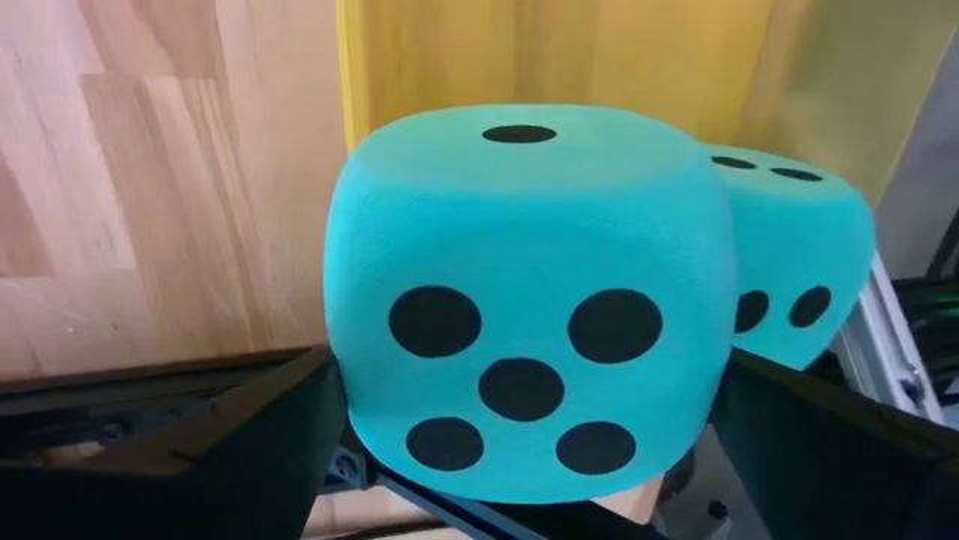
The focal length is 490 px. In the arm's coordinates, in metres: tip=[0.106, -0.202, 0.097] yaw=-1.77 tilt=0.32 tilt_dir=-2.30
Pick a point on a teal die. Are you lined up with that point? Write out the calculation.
Teal die: pixel (525, 302)
Where the gripper would land: (528, 359)
Gap right in the image ~ -0.006 m
Gap up in the image ~ 0.024 m
Image right, in the arm's axes = (cos(yaw), sin(yaw)) = (cos(-1.77), sin(-1.77)) = (-0.198, -0.980)
Image up, in the arm's axes = (-sin(yaw), cos(yaw)) = (0.980, -0.198)
Move = gap right * image right + gap up * image up = -0.006 * (-0.198, -0.980) + 0.024 * (0.980, -0.198) = (0.025, 0.001) m
Goal = tip + move = (0.106, -0.202) + (0.025, 0.001) = (0.131, -0.201) m
Distance to move = sqrt(0.025**2 + 0.001**2) = 0.025 m
Lined up (within 0.02 m)? 0.025 >= 0.02, so no
